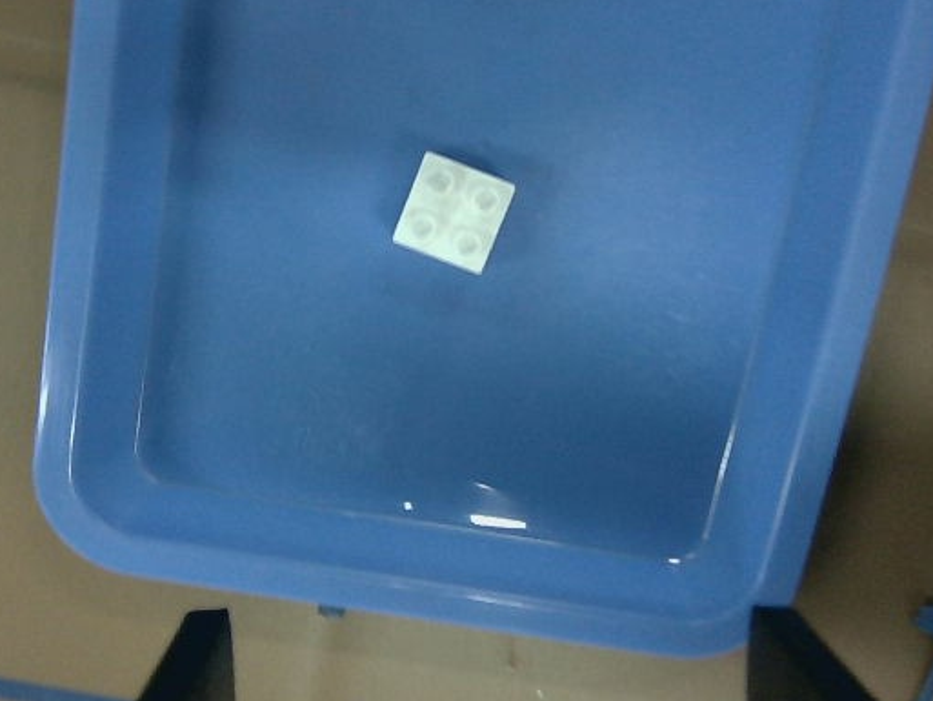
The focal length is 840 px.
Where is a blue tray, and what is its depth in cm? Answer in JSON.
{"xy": [575, 443], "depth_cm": 32.2}
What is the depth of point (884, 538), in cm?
33.1
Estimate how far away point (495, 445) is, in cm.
32.2
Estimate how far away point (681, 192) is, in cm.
30.6
